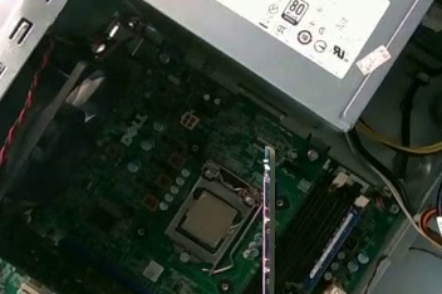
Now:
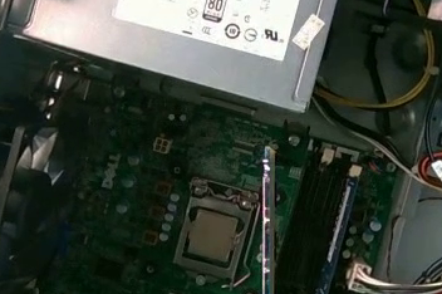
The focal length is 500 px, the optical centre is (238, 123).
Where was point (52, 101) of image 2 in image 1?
[102, 47]
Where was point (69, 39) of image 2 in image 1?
out of view
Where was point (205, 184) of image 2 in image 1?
[217, 169]
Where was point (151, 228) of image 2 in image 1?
[154, 194]
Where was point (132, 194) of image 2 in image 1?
[146, 157]
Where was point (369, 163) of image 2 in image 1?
[376, 199]
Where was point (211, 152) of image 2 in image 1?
[232, 142]
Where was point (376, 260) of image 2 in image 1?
[352, 291]
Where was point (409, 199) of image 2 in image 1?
[401, 244]
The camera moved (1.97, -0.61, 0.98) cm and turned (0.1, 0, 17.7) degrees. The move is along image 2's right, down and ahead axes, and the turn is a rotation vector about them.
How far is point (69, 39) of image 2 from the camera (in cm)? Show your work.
In image 1: out of view, so can't triangulate
Depth ≈ 22.1 cm
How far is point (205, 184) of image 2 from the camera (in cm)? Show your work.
In image 1: (217, 169)
Lens distortion: small
Corrected for the turn = (217, 169) rotated by (-0.1, 0, -17.7) degrees = (232, 174)
Shift in x = 232 - 205 = 27 px
Pixels from centre = 232 - 238 = -6 px
Depth = (focal length · move right - pixels from centre · move ahead) / shift = (500 · 1.97 - (-6) · 0.98) / 27 = (985 - (-5.88)) / 27 = 990.88 / 27 = 36.7 cm
